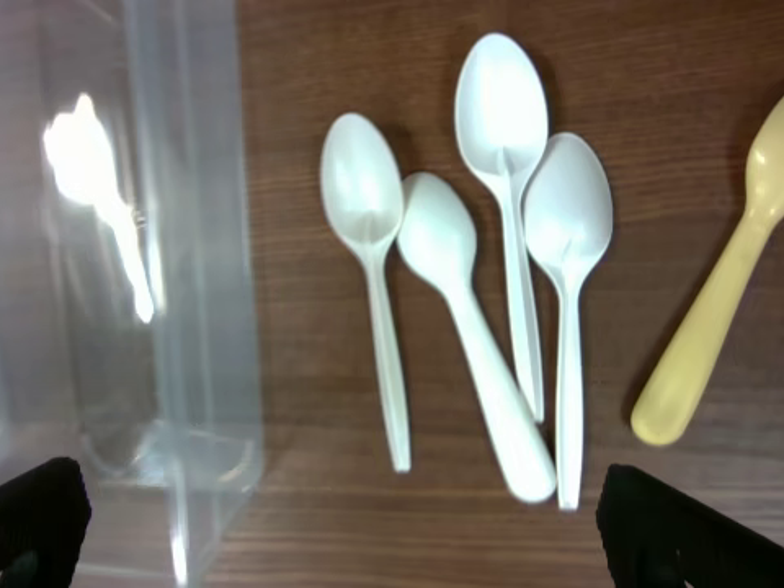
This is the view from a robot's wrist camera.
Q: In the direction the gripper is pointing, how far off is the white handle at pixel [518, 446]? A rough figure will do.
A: ~12 cm
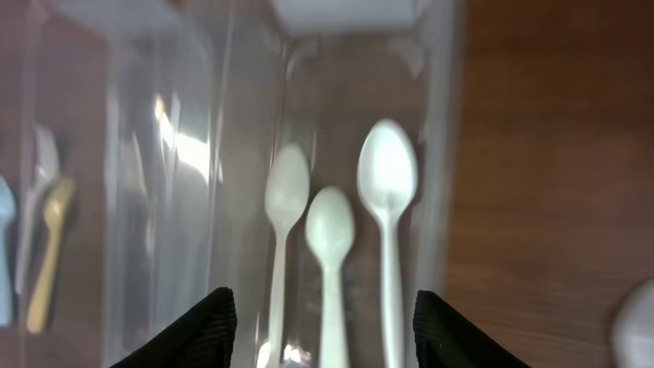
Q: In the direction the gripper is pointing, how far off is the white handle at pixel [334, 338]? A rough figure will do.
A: ~10 cm
